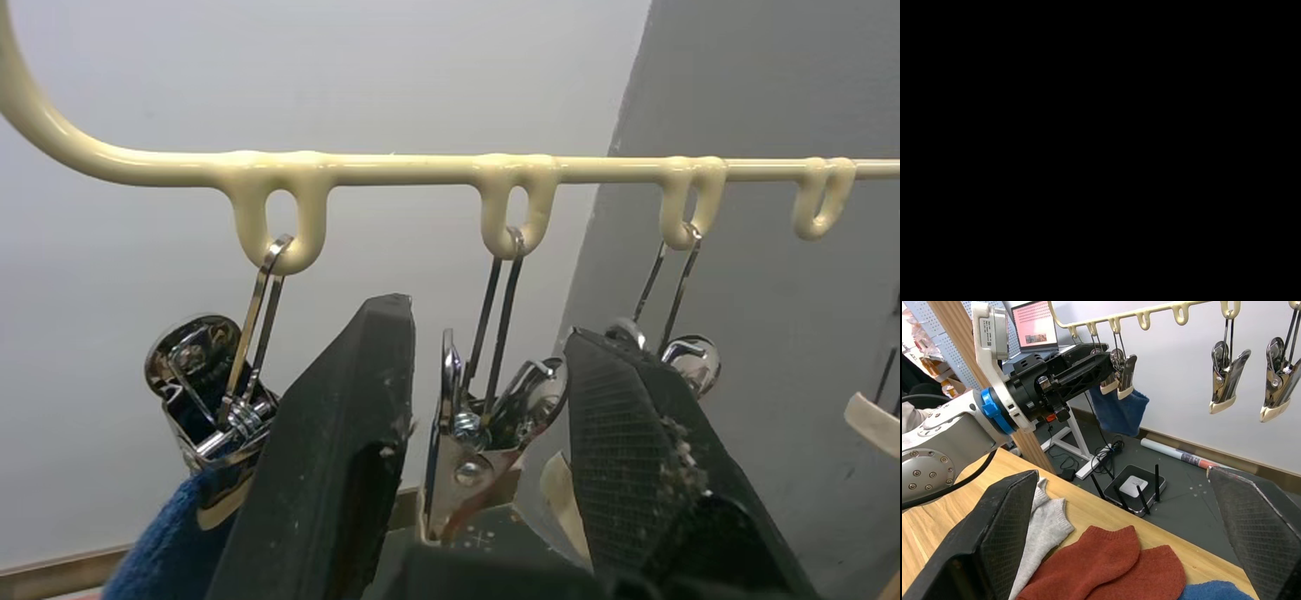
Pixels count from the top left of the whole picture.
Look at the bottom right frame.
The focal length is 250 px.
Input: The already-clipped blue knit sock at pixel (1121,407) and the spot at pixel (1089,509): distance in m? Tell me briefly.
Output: They're about 0.183 m apart.
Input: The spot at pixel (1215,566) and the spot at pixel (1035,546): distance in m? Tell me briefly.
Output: They're about 0.237 m apart.
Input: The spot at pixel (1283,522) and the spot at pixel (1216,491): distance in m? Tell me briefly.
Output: They're about 0.036 m apart.
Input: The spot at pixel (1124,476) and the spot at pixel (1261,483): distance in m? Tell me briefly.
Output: They're about 1.144 m apart.
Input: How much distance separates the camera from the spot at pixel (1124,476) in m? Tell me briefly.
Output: It's 1.211 m away.
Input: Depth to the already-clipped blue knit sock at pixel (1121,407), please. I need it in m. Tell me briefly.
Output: Looks like 0.290 m.
